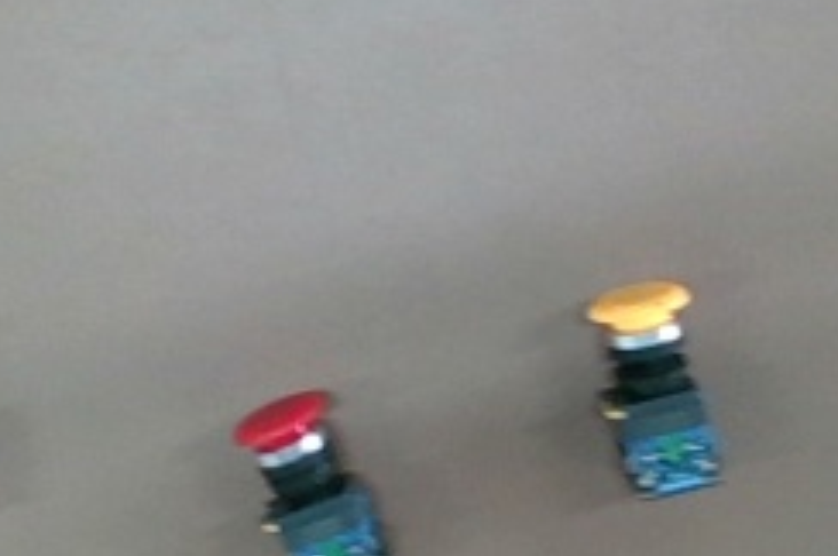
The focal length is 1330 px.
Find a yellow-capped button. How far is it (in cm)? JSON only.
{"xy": [643, 307], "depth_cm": 51.1}
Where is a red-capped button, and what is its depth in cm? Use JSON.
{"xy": [283, 420], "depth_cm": 51.7}
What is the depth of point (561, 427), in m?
0.540
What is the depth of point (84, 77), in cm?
52.3
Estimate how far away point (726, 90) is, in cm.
52.5
